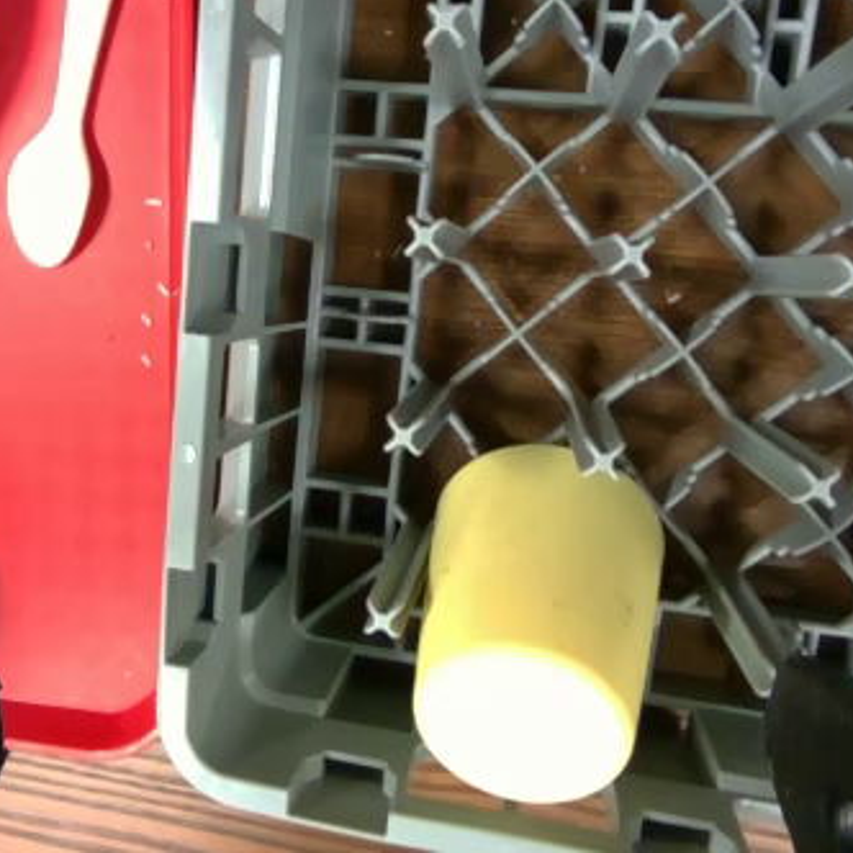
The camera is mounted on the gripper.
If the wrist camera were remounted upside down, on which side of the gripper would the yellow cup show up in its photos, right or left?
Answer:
Left.
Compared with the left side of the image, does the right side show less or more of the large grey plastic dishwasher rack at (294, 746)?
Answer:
Less.
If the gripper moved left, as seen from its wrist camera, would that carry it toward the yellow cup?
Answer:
No.
